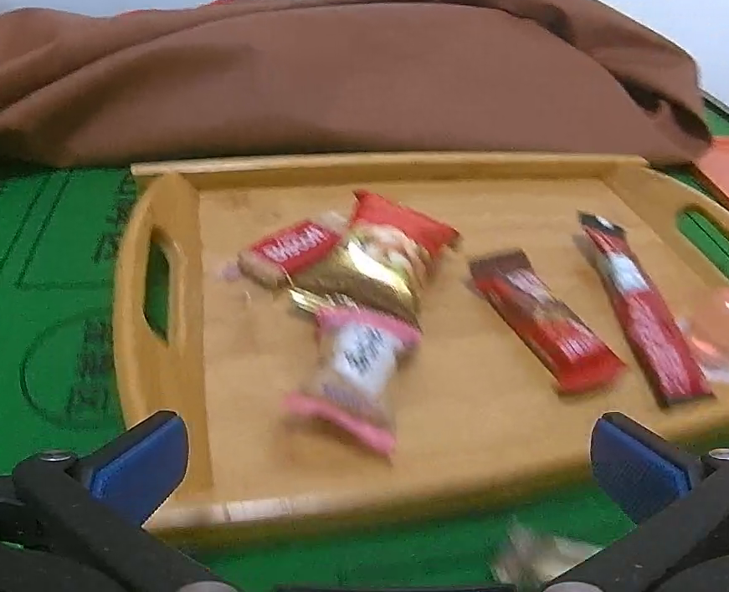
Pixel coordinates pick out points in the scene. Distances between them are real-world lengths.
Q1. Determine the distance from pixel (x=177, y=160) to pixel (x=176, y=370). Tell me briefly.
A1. The estimated distance from pixel (x=176, y=370) to pixel (x=177, y=160) is 22.3 centimetres.

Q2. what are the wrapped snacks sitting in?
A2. a wooden tray with handles

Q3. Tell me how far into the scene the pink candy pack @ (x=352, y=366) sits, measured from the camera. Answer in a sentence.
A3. The camera is separated from the pink candy pack @ (x=352, y=366) by 23.4 centimetres.

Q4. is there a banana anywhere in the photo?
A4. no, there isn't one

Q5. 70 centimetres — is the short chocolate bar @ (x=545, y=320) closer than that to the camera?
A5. yes

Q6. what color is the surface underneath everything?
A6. green, with dark markings

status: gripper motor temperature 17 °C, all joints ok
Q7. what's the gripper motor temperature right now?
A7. 17 °c

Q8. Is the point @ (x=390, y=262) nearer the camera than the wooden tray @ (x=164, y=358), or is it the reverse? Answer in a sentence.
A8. Of the point @ (x=390, y=262) and the wooden tray @ (x=164, y=358), nearest the camera position is the wooden tray.

